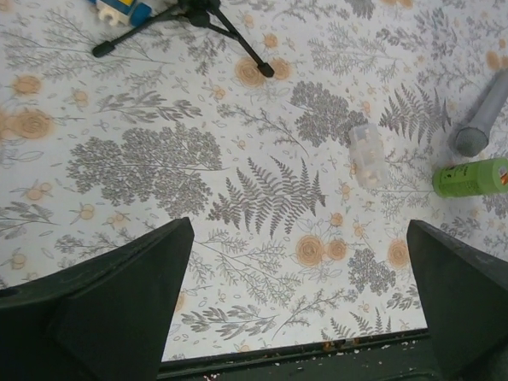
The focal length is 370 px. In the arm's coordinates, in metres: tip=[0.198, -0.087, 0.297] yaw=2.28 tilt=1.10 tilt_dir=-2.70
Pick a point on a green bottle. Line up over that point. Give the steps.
Green bottle: at (487, 176)
Going straight down, the gripper lands at: (180, 235)
Error right in the image ≈ 0.380 m
Error up in the image ≈ 0.081 m
Image right, in the arm's axes = (cos(yaw), sin(yaw)) = (cos(2.28), sin(2.28)) = (-0.651, 0.759)
Image up, in the arm's axes = (-sin(yaw), cos(yaw)) = (-0.759, -0.651)
Move = error right · image right + error up · image up = 0.380 · (-0.651, 0.759) + 0.081 · (-0.759, -0.651) = (-0.309, 0.236) m
Target = tip + move = (0.198, -0.087) + (-0.309, 0.236) = (-0.111, 0.149) m
Length of the move = √((-0.309)² + 0.236²) = 0.389 m
Lined up before moving (within 0.02 m)? 0.389 ≥ 0.02, so no
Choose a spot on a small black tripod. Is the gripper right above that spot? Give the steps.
Small black tripod: at (197, 1)
Going straight down, the gripper lands at: (180, 235)
Error right in the image ≈ -0.008 m (measured parallel to the ground, though from here the point appears right of the landing spot)
Error up in the image ≈ 0.236 m
Image right, in the arm's axes = (cos(yaw), sin(yaw)) = (cos(2.28), sin(2.28)) = (-0.651, 0.759)
Image up, in the arm's axes = (-sin(yaw), cos(yaw)) = (-0.759, -0.651)
Move = error right · image right + error up · image up = -0.008 · (-0.651, 0.759) + 0.236 · (-0.759, -0.651) = (-0.174, -0.160) m
Target = tip + move = (0.198, -0.087) + (-0.174, -0.160) = (0.024, -0.247) m
Length of the move = √((-0.174)² + (-0.160)²) = 0.236 m
Lined up (within 0.02 m)? 0.236 ≥ 0.02, so no
